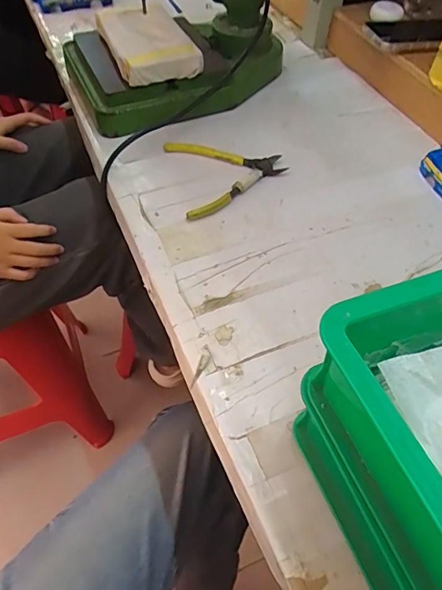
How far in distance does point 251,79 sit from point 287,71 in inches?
3.75

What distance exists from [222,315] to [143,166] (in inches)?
10.03

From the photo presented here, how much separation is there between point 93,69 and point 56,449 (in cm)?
85.9

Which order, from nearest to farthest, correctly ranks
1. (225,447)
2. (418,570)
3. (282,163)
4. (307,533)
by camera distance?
(418,570), (307,533), (225,447), (282,163)

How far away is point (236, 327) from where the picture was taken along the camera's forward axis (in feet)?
1.415

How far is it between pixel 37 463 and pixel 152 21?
3.208 feet

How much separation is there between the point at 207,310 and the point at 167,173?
0.705 feet

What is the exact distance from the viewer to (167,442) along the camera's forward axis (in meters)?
0.594

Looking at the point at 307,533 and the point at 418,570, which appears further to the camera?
the point at 307,533

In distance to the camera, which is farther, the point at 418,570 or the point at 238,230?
the point at 238,230

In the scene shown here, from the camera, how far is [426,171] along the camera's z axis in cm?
57.6

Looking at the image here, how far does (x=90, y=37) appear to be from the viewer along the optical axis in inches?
27.50

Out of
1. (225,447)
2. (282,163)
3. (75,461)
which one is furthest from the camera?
(75,461)

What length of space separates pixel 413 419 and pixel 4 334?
89.1cm

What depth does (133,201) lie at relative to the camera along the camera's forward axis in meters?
0.544

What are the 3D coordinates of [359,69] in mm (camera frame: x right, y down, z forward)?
(221, -358, 737)

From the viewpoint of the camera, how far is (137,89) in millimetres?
603

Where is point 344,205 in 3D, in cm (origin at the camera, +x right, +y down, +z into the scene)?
(14.4, -10.4, 53.7)

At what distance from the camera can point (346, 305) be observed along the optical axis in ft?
0.860

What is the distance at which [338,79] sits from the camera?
2.374 ft

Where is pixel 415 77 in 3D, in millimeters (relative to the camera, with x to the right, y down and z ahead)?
(268, -300, 638)

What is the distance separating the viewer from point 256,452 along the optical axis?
0.365 metres

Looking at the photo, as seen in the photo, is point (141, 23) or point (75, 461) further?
point (75, 461)
